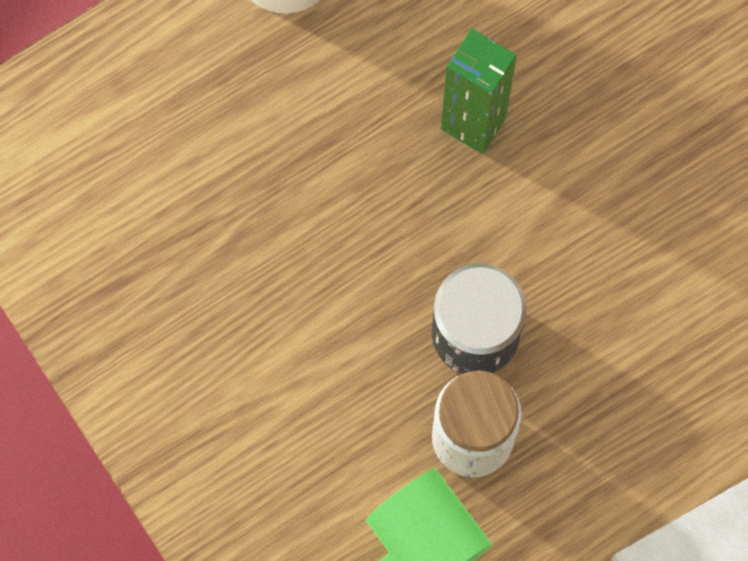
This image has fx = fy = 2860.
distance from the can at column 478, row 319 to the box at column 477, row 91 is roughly 0.6 ft
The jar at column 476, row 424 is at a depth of 7.3 ft.
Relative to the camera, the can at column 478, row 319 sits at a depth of 7.5 ft.
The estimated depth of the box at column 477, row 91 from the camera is 7.4 ft.
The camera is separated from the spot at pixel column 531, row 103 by 8.0 ft.
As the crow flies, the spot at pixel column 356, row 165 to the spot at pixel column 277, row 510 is 1.0 ft.
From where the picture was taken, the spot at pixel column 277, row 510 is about 7.8 ft away.
